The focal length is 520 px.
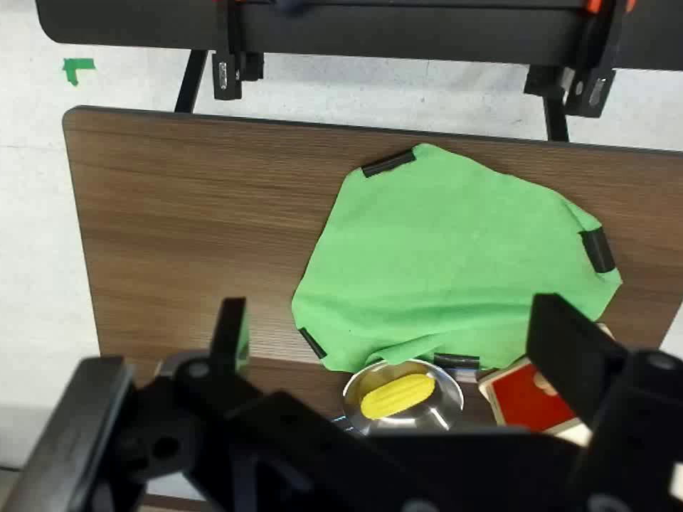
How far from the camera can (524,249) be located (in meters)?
0.54

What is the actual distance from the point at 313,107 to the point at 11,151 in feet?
2.62

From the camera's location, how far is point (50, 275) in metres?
1.49

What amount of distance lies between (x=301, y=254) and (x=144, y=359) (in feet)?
0.85

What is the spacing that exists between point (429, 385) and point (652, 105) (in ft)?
3.04

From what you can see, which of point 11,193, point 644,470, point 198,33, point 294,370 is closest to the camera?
point 644,470

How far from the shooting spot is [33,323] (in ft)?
5.23

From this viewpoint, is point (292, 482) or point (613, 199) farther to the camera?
point (613, 199)

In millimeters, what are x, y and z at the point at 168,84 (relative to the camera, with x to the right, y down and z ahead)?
(-404, -401, 1197)

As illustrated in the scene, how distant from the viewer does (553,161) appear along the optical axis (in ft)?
1.62

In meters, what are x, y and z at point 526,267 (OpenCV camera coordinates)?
(0.186, 0.011, 0.545)

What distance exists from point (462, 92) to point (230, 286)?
0.81 metres

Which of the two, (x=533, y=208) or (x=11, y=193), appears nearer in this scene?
(x=533, y=208)

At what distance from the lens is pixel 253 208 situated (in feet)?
1.74

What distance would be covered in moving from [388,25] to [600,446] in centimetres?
42.0

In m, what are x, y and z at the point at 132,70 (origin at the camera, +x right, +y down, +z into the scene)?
(-0.486, -0.432, 1.185)

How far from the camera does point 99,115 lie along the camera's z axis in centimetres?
49.3

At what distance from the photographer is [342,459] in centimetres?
8.2

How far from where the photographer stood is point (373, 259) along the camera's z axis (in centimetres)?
55.2

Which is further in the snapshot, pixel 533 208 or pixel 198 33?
pixel 533 208

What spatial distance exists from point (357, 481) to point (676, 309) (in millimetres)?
586

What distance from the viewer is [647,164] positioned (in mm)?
491

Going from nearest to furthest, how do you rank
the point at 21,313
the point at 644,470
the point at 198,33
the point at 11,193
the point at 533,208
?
the point at 644,470, the point at 198,33, the point at 533,208, the point at 11,193, the point at 21,313
